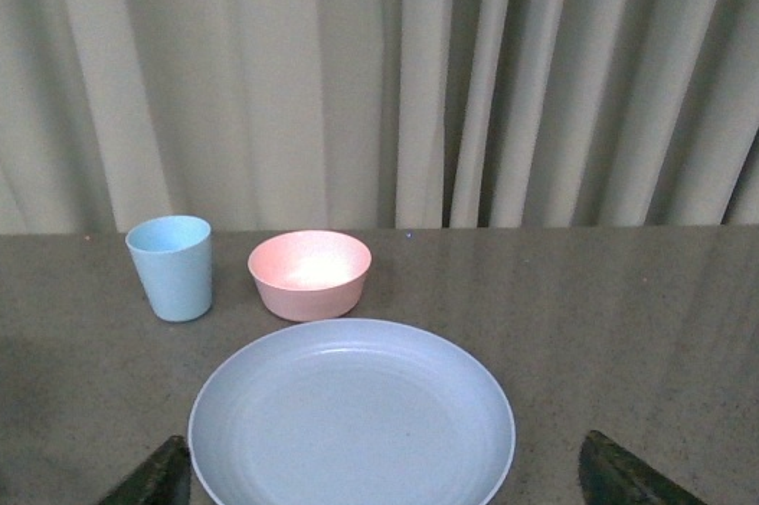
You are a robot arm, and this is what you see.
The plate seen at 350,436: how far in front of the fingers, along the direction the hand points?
9.4 inches.

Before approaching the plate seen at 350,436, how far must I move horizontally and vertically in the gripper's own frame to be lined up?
Right: 0.1 inches, then down: 8.2 inches.

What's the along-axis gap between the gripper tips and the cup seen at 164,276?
15.3 inches.

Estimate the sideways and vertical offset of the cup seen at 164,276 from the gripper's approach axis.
Left: 6.4 inches, then down: 6.1 inches.

